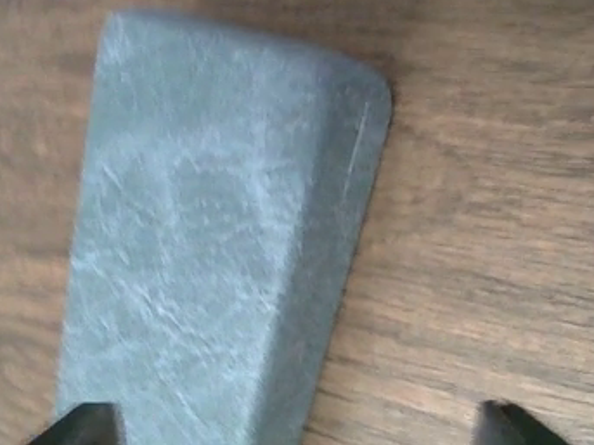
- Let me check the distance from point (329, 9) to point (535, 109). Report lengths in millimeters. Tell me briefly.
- Around 55 mm, point to point.
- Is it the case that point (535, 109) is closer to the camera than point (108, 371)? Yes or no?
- yes
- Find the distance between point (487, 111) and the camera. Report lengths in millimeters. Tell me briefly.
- Roughly 147 mm from the viewpoint.
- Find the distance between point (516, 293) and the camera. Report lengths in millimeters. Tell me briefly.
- Roughly 150 mm.
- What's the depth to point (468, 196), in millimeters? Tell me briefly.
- It's 152 mm away.
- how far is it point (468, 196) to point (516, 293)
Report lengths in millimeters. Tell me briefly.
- My estimate is 24 mm.
